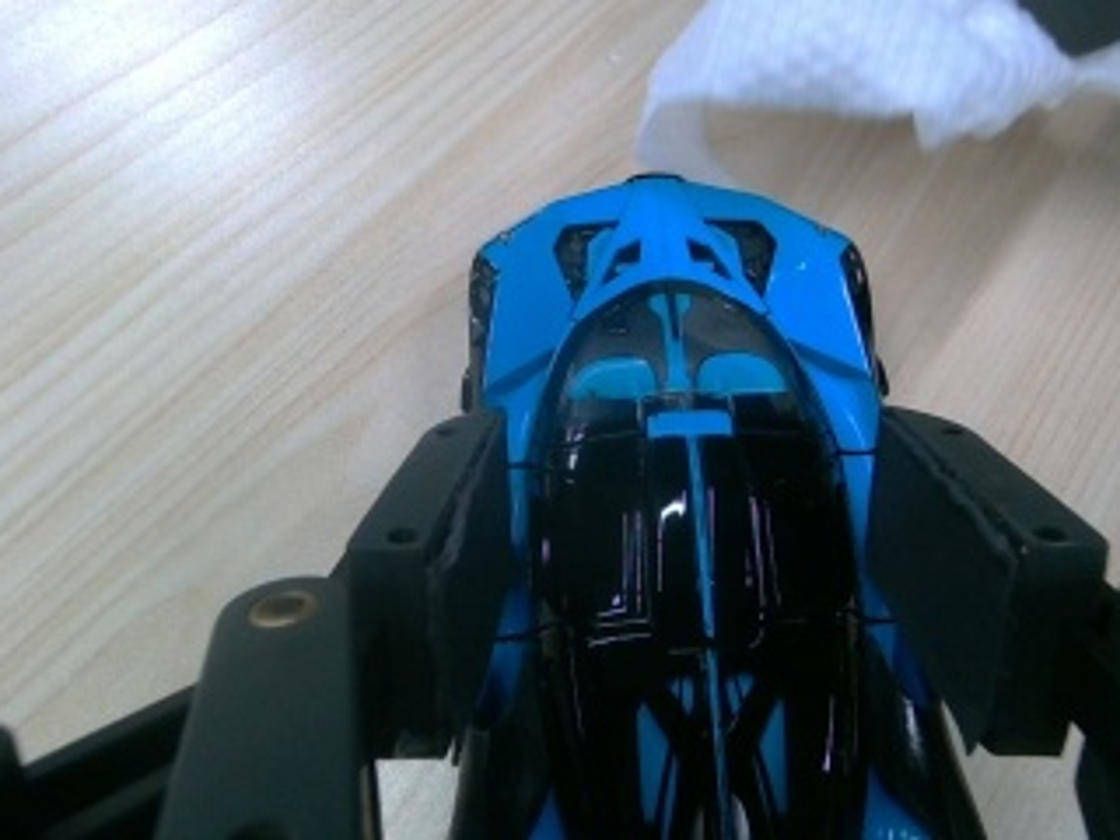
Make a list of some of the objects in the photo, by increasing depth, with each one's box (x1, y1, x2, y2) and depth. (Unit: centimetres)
- black plastic part: [158, 578, 374, 840], 5.6 cm
- black plastic part: [24, 690, 192, 840], 6.6 cm
- black plastic part: [332, 410, 514, 756], 7.5 cm
- black plastic part: [840, 245, 889, 396], 12.9 cm
- black plastic part: [710, 217, 777, 298], 13.2 cm
- black plastic part: [553, 224, 616, 301], 13.3 cm

